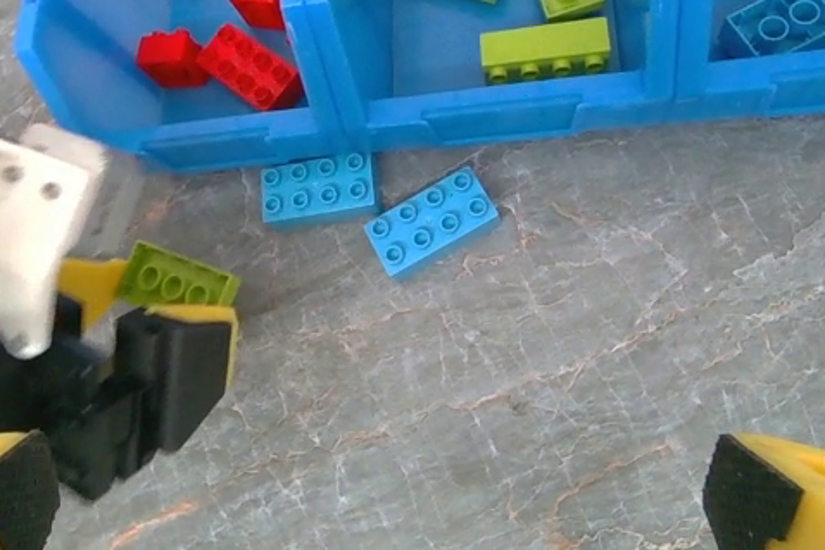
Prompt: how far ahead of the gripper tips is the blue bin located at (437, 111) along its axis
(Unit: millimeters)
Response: 242

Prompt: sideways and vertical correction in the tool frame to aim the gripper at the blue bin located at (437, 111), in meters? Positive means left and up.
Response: [-0.029, -0.025]

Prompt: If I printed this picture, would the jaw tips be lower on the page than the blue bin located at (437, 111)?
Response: yes

